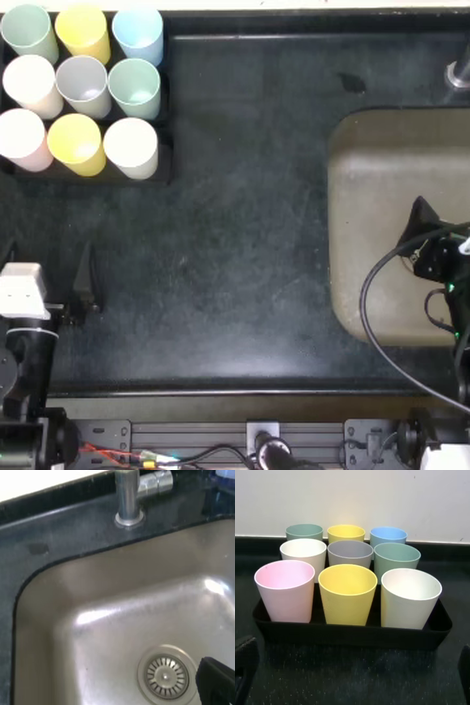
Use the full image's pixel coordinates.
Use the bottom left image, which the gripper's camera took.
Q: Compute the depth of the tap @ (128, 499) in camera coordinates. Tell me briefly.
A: Maybe 355 mm.
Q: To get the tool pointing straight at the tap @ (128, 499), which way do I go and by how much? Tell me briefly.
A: You'd go 52 mm right and 37 mm up.
